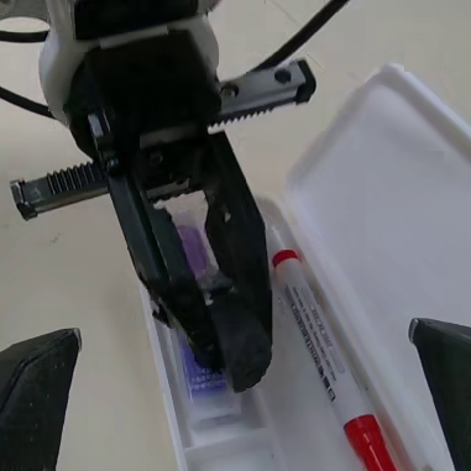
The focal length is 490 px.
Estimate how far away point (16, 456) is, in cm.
6.9
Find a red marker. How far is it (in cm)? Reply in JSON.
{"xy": [352, 412], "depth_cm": 20.3}
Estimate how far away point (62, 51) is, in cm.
14.9
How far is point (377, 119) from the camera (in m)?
0.23
